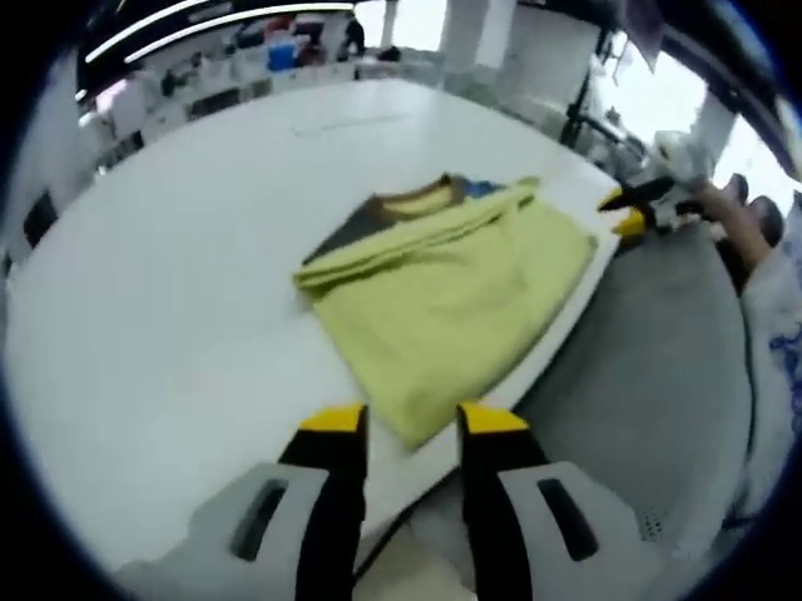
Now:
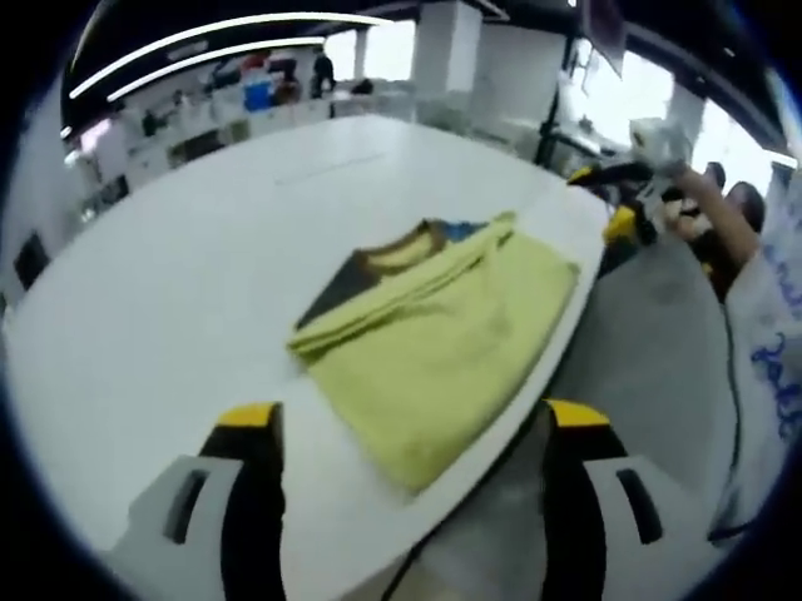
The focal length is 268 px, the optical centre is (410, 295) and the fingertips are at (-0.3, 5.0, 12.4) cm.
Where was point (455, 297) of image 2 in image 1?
[469, 249]
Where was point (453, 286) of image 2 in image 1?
[468, 238]
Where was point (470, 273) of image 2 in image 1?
[487, 228]
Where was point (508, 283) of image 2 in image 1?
[525, 243]
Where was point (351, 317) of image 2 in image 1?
[361, 255]
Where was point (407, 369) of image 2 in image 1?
[415, 314]
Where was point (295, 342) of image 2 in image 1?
[302, 274]
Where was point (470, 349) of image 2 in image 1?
[482, 301]
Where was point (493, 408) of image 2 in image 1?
[504, 364]
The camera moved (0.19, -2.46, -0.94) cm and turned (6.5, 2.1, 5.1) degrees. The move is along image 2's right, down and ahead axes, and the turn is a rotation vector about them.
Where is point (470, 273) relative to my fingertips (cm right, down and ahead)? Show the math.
Match in image 1: (487, 228)
Lens distortion: too large to triangulate
Estimated depth ≈ 31.5 cm
Right of the camera = (x - centre x) × depth / focal length = (470 - 410) × 31.5 / 268 = 7.1 cm
Down from the camera = (y - centre y) × depth / focal length = (273 - 295) × 31.5 / 268 = -2.6 cm
From the fingertips = (right, down, depth) - fingertips = (7.1, -2.6, 31.5) - (-0.3, 5.0, 12.4) = (7.4, -7.6, 19.1) cm
Between the fingers? no
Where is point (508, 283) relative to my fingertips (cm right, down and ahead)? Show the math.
Match in image 1: (525, 243)
Lens distortion: too large to triangulate
Estimated depth ≈ 31.0 cm
Right of the camera ≈ 11.9 cm
Down from the camera ≈ -1.4 cm
From the fingertips = (right, down, depth) - fingertips = (11.9, -1.4, 31.0) - (-0.3, 5.0, 12.4) = (12.2, -6.4, 18.6) cm
Between the fingers? no
